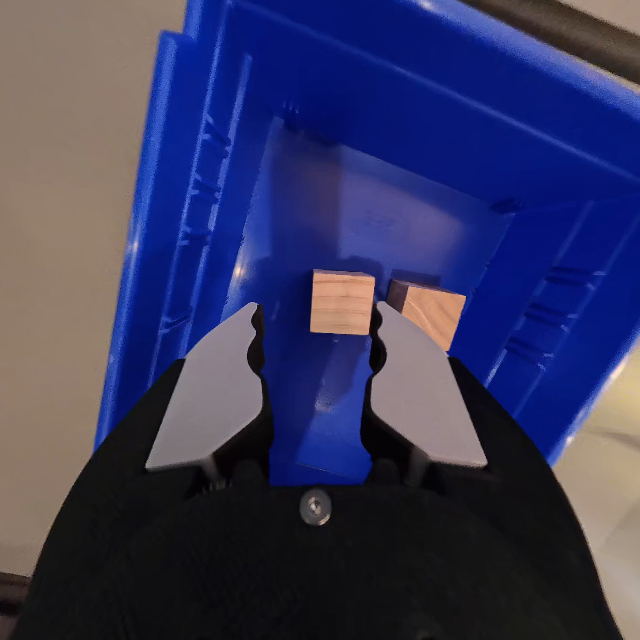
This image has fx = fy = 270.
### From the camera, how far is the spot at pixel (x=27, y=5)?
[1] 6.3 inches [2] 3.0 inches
1

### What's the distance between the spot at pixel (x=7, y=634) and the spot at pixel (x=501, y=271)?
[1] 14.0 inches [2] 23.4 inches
2

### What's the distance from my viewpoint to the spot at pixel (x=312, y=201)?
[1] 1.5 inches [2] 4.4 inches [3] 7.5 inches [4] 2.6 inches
3

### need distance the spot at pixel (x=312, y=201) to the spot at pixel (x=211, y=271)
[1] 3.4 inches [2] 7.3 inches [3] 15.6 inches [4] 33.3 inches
1

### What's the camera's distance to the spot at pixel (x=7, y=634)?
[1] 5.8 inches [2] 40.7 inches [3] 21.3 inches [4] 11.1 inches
4

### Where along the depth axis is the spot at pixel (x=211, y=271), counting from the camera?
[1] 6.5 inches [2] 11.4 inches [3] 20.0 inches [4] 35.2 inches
1

